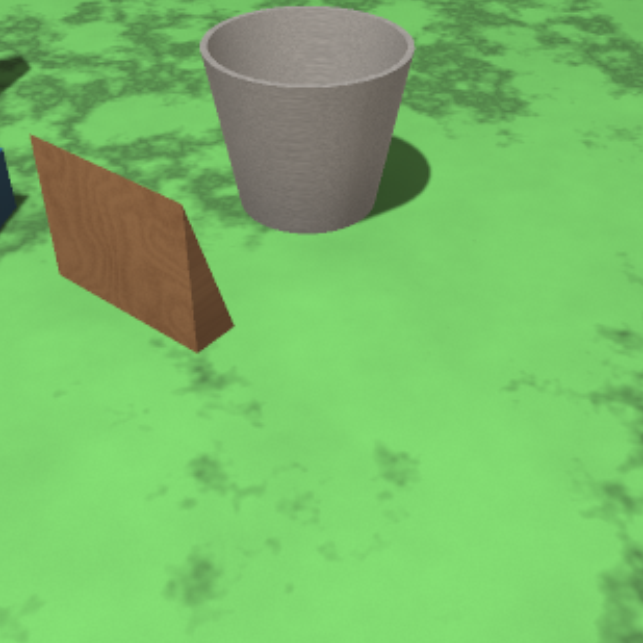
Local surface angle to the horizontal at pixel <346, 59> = 79 degrees
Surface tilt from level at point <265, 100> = 80 degrees
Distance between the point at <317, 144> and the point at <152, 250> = 8.6 cm
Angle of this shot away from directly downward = 51 degrees
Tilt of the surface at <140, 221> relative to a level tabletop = 90 degrees
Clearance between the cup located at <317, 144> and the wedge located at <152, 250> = 6.0 cm
